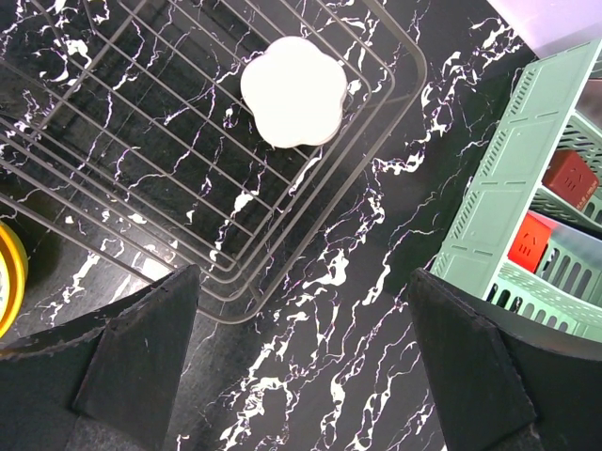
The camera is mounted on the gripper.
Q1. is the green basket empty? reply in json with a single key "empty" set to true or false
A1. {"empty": false}

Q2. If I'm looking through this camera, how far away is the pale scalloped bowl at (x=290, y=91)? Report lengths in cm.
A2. approx. 30.5 cm

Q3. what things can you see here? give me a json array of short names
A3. ["metal wire rack", "pale flower-shaped item", "light green plastic basket", "red blocky items", "yellow-rimmed round item", "black marbled surface", "dark gripper fingers"]

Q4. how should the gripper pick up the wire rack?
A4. pinch its outer rim wire

